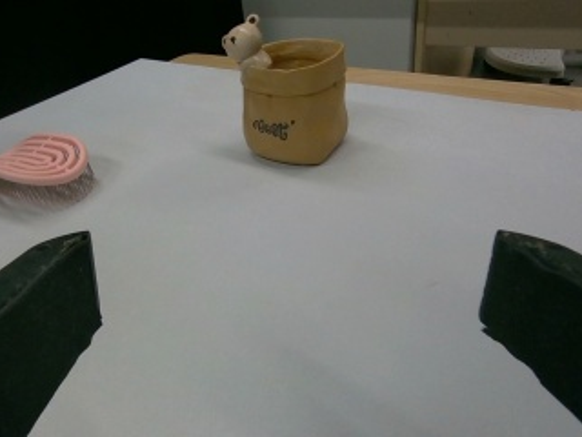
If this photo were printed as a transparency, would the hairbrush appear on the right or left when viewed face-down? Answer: right
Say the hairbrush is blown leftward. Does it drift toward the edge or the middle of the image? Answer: the edge
